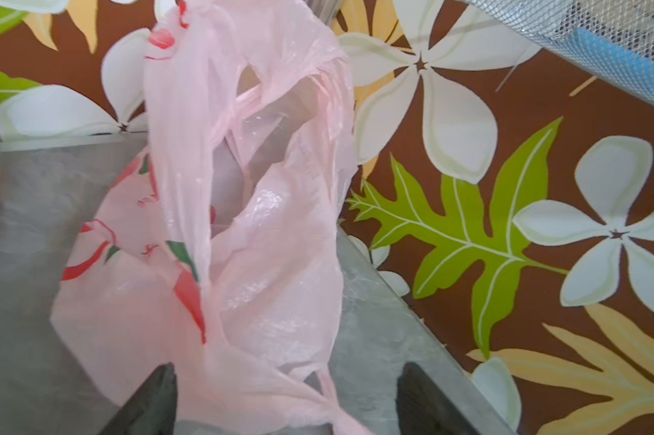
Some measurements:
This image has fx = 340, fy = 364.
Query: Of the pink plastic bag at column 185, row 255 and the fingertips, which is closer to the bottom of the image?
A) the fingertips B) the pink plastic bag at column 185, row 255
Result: A
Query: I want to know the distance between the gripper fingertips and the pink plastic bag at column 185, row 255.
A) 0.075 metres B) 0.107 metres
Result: B
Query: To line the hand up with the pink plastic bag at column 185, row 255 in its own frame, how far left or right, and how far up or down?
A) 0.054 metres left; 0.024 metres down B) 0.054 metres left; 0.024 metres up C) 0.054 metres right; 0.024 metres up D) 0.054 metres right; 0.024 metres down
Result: A
